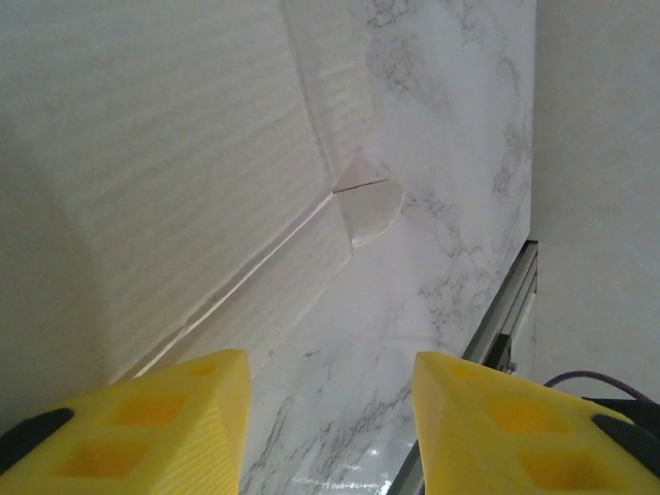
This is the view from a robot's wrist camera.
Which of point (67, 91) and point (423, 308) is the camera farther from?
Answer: point (423, 308)
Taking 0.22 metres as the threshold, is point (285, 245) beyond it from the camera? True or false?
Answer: false
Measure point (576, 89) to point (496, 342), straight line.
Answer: 0.307 metres
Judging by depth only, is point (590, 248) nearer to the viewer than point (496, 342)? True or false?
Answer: false
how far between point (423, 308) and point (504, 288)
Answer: 0.243 metres
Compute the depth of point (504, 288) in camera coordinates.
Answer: 0.422 metres
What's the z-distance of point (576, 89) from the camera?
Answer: 0.456 metres
